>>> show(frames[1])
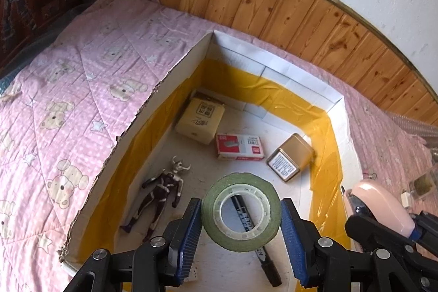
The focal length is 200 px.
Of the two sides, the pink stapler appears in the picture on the right.
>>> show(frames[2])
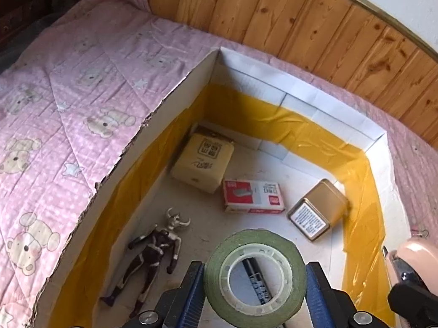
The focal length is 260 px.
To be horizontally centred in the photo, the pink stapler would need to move left.
